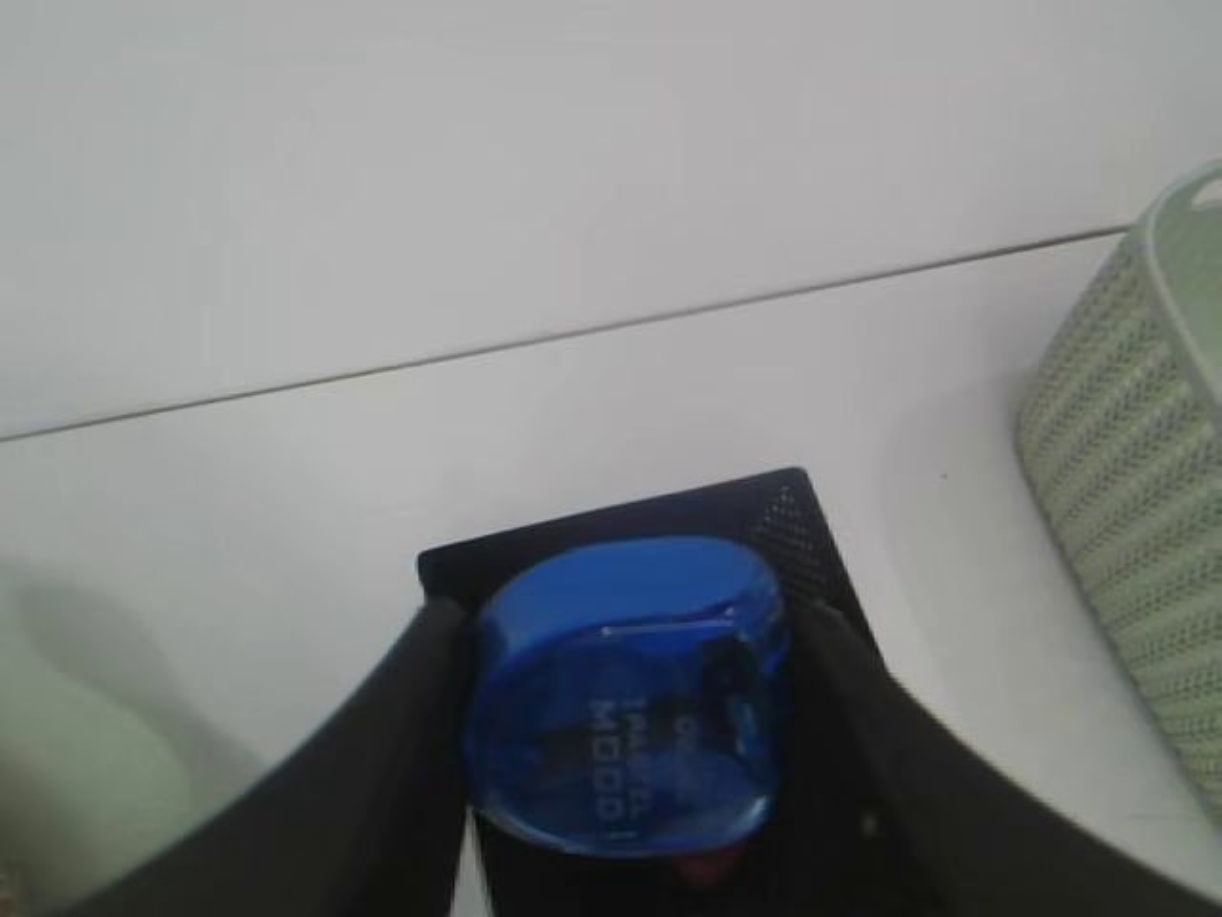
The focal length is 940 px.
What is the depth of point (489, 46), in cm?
35.0
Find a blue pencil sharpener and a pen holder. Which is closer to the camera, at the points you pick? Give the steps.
Blue pencil sharpener: at (625, 711), depth ≈ 10.2 cm
Pen holder: at (793, 526), depth ≈ 16.2 cm
Depths: 10.2 < 16.2
Closer to the camera: blue pencil sharpener
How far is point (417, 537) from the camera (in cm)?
26.2
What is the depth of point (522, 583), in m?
0.11
